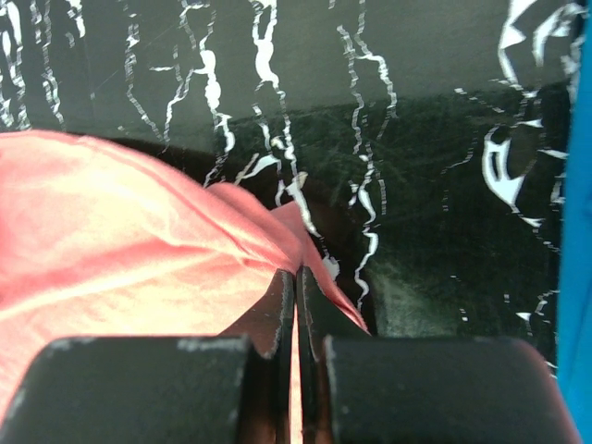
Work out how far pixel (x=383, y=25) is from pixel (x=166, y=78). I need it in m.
0.119 meters
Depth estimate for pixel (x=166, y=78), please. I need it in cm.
19.8 centimeters
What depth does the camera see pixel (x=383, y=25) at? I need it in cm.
14.7 centimeters
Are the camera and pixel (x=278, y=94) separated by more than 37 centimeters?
no
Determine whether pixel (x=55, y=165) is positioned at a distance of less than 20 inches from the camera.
yes
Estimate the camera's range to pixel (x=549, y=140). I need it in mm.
130 millimeters
